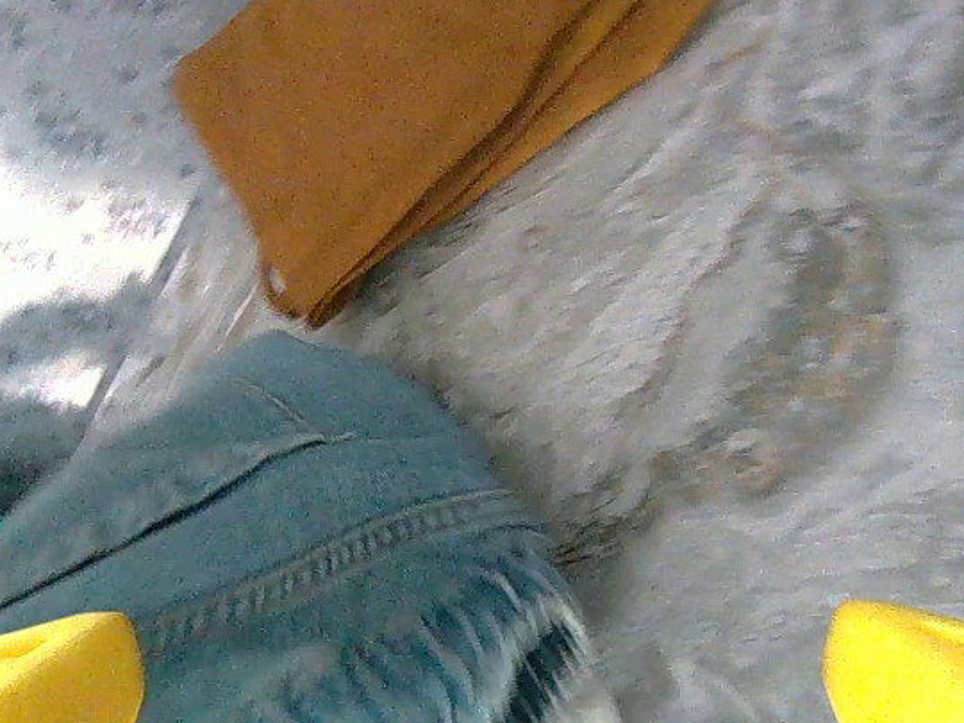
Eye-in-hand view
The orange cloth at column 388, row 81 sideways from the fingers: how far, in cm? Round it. About 4 centimeters left, I think.
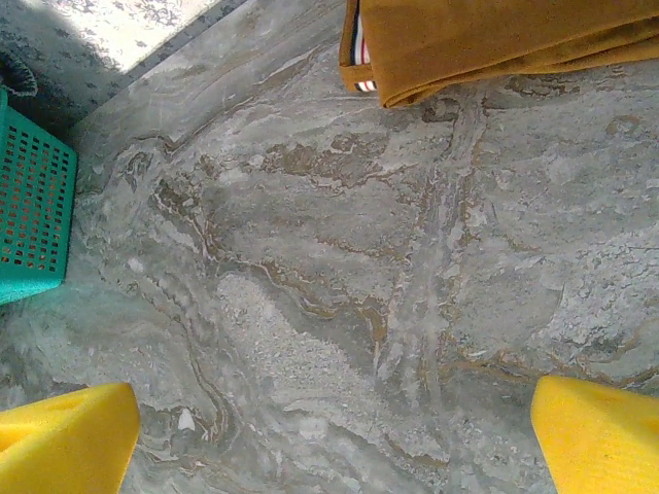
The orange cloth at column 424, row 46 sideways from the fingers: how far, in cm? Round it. About 6 centimeters right, I think.
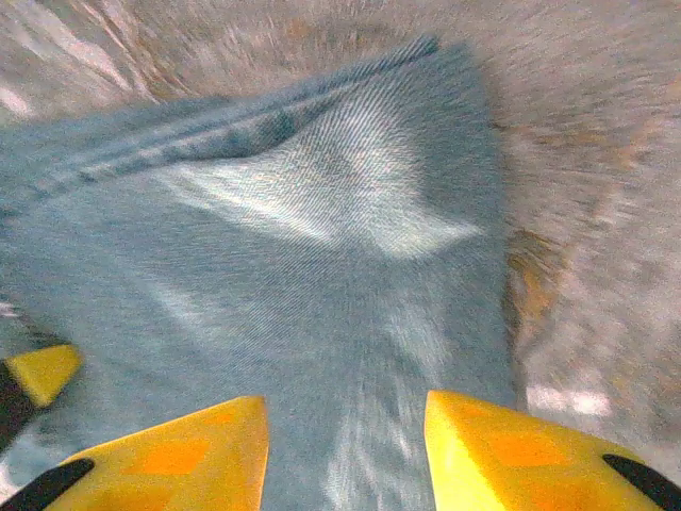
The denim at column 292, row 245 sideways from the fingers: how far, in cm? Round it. About 2 centimeters left, I think.
